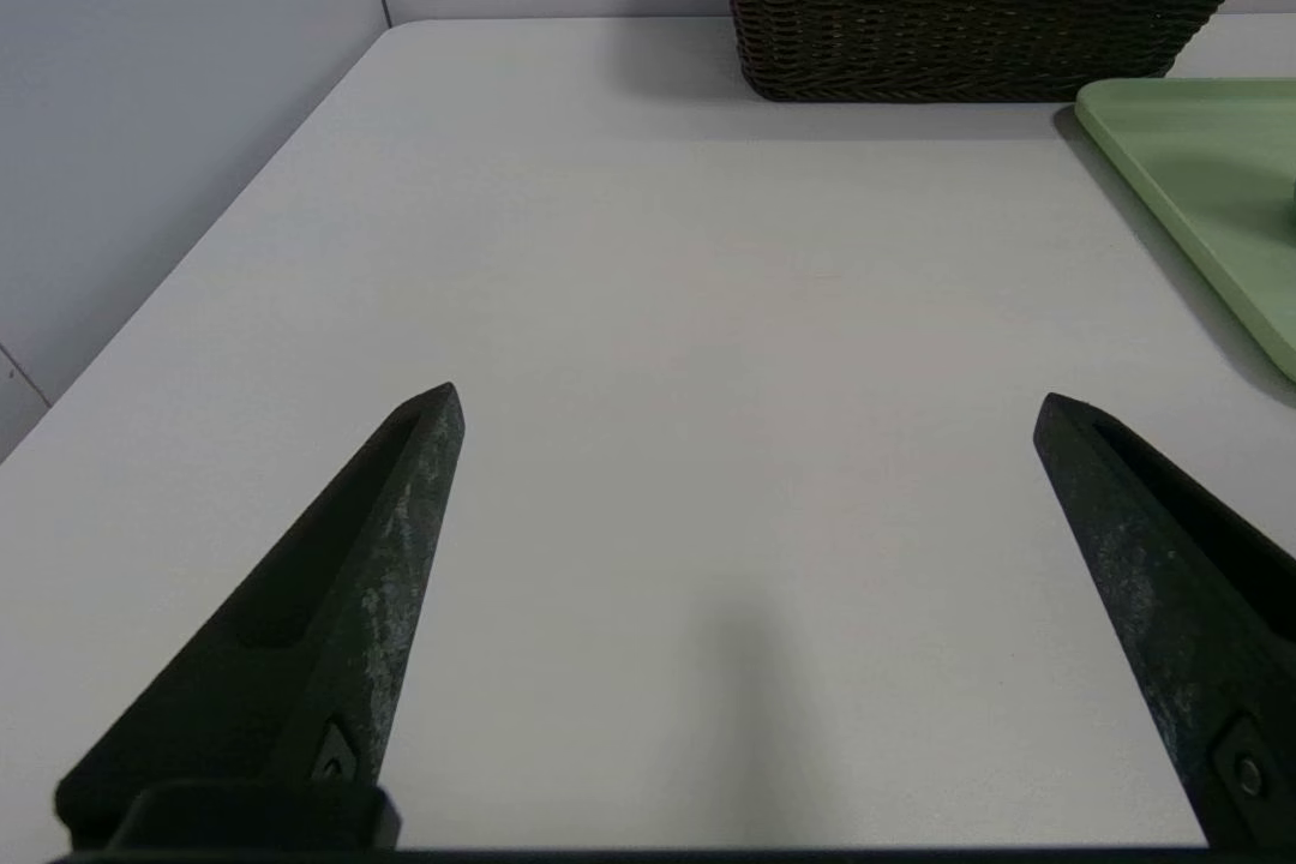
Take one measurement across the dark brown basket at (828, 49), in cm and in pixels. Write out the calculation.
Physical size ≈ 23.5 cm
Edges: (739, 50), (1178, 50)
Apparent size = 1178 - 739 = 439 px
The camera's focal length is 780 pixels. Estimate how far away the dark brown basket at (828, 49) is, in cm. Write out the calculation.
Distance = focal length · physical size / apparent size = 780 · 23.5 / 439 = 41.8 cm
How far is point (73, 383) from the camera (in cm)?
27.3
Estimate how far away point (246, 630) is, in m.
0.07
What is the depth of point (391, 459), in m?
0.10
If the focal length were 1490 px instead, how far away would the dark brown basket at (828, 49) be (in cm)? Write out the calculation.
Distance = focal length · physical size / apparent size = 1490 · 23.5 / 439 = 79.8 cm
